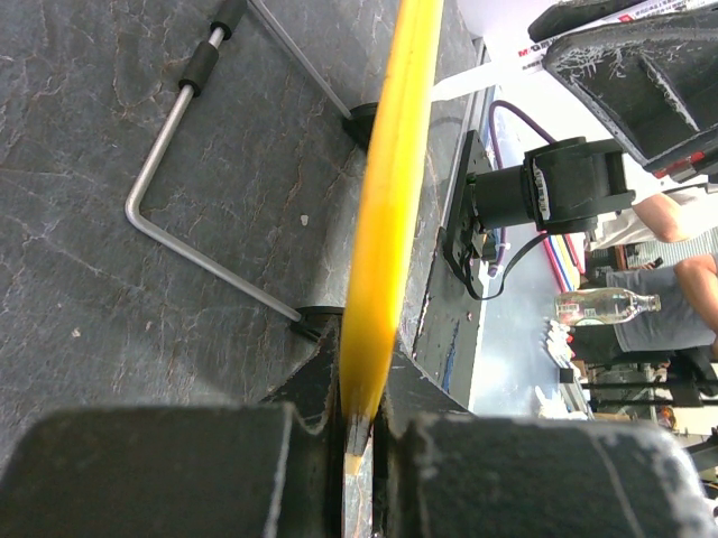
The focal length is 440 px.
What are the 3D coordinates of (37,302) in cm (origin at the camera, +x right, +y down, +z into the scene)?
(-10.7, 1.0, 14.2)

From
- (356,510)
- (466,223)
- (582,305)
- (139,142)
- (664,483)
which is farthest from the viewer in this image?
(582,305)

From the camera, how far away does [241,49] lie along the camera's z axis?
0.23 meters

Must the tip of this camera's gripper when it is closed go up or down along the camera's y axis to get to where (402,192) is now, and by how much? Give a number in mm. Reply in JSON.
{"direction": "up", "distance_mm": 33}

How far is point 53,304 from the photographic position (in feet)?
0.48

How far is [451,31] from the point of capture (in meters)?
0.53

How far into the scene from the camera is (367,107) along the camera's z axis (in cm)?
30.7

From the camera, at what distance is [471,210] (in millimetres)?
471

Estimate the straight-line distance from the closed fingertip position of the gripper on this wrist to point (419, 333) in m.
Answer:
0.22

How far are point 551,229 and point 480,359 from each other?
0.504 feet

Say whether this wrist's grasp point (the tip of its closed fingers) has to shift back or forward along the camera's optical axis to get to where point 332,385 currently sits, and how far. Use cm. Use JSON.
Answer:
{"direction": "back", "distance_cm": 5.5}

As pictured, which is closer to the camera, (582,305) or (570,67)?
(570,67)

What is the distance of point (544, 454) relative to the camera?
0.106ft

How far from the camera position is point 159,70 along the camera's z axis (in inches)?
7.48

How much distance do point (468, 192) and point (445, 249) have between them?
84mm

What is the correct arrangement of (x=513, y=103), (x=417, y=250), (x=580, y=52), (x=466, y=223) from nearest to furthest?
(x=580, y=52) → (x=417, y=250) → (x=466, y=223) → (x=513, y=103)

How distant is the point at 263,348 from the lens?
22.1 centimetres

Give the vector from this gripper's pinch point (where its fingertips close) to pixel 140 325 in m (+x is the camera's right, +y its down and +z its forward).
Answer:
(-0.085, 0.002, 0.021)

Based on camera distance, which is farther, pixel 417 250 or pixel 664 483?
pixel 417 250

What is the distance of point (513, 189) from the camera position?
0.45 meters

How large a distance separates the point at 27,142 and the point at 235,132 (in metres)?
0.10

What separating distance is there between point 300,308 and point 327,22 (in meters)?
0.20

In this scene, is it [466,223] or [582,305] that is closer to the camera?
[466,223]

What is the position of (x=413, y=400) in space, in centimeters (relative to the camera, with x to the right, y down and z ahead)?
(0.9, 2.5, 8.4)

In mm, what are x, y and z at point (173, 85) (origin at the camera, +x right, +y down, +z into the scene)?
(-86, -82, 195)

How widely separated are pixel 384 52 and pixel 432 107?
0.313 ft

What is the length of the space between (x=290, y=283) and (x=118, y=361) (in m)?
0.10
